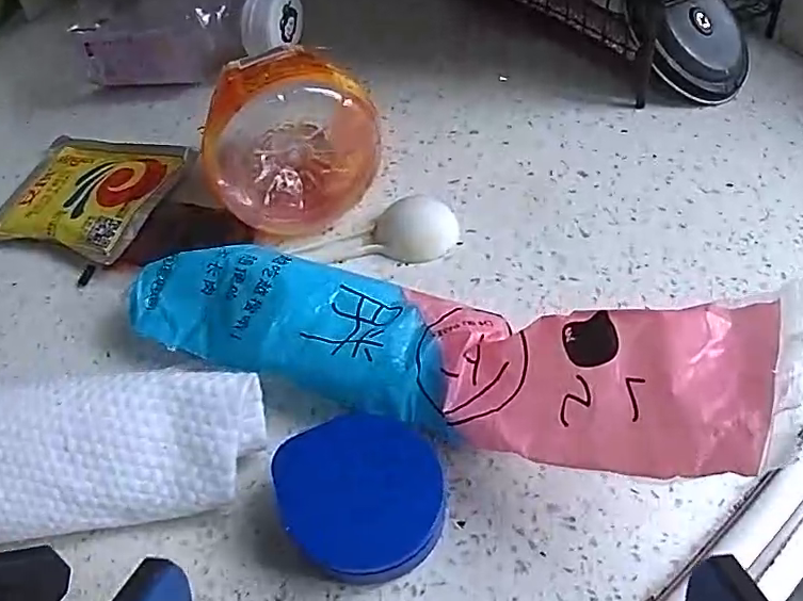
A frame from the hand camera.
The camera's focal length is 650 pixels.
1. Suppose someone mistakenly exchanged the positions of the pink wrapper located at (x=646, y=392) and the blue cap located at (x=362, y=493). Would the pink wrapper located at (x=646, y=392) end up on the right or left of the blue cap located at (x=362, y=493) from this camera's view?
left
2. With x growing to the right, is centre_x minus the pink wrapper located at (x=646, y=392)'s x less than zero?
yes
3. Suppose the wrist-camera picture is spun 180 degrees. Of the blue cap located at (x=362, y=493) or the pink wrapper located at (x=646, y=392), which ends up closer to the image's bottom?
the pink wrapper
